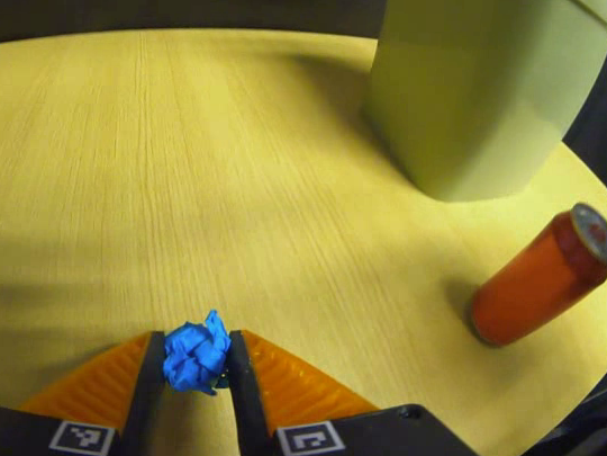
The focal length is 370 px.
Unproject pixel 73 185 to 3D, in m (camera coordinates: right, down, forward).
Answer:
(-0.179, -0.035, 0.240)

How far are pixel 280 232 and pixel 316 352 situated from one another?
0.344ft

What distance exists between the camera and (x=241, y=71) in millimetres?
427

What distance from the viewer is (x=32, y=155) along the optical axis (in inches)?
9.60

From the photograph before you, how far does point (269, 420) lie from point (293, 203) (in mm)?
224

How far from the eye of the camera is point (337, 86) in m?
0.46

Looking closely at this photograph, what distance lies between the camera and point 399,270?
0.28 meters

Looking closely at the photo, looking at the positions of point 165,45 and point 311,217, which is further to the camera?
point 165,45

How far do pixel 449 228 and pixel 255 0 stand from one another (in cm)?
47.0

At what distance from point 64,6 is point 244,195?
452 millimetres

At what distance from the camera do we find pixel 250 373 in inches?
4.57

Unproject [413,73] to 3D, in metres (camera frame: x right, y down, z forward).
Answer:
(0.122, -0.166, 0.326)

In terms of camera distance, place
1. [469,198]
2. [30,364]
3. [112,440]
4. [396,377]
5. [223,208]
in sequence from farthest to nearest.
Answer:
[469,198] > [223,208] > [396,377] > [30,364] > [112,440]

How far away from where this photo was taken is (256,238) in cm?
26.1

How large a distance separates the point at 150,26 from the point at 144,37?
0.03 meters

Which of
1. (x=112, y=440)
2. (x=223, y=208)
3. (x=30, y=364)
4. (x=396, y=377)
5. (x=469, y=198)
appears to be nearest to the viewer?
(x=112, y=440)

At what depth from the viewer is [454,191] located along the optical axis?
0.34 meters

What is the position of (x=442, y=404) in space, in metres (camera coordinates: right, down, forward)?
(0.108, 0.140, 0.212)

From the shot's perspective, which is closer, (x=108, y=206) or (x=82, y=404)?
(x=82, y=404)

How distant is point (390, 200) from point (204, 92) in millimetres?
245

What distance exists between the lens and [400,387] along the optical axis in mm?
215

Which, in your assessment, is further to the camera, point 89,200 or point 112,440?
point 89,200

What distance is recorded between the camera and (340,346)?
8.83 inches
